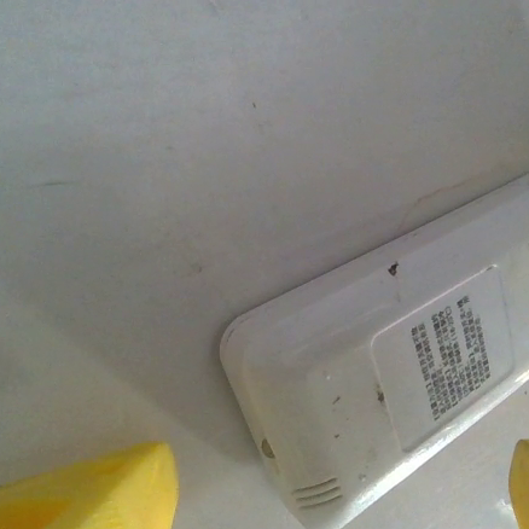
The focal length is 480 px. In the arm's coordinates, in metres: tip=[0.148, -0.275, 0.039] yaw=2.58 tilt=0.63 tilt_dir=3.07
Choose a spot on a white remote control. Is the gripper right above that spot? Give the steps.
White remote control: at (419, 361)
Spot straight below the gripper: (325, 450)
Gap right in the image ~ 0.024 m
Gap up in the image ~ 0.015 m
Image right, in the arm's axes = (cos(yaw), sin(yaw)) = (cos(2.58), sin(2.58)) = (-0.846, 0.533)
Image up, in the arm's axes = (-sin(yaw), cos(yaw)) = (-0.533, -0.846)
Move = gap right * image right + gap up * image up = 0.024 * (-0.846, 0.533) + 0.015 * (-0.533, -0.846) = (-0.028, 0.000) m
New position = tip + move = (0.148, -0.275) + (-0.028, 0.000) = (0.120, -0.275) m
Length of the move = sqrt((-0.028)**2 + 0.000**2) = 0.028 m
Lined up (within 0.02 m)? 0.028 >= 0.02, so no
